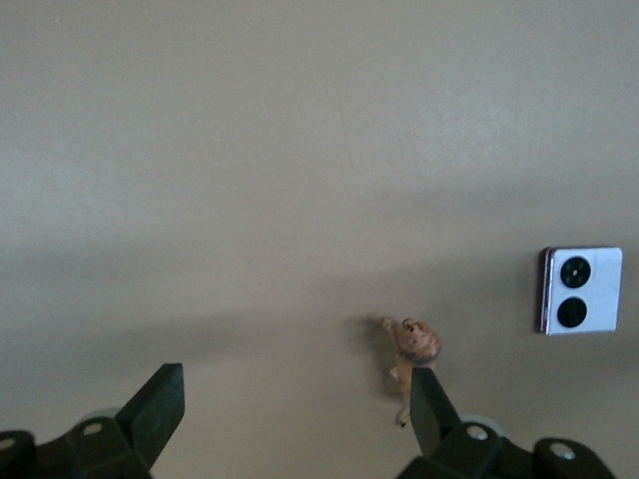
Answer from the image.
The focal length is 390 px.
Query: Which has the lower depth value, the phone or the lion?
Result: That would be the lion.
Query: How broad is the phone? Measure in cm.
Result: It's about 7.6 centimeters across.
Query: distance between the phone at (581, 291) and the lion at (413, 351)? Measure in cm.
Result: Close to 19.0 centimeters.
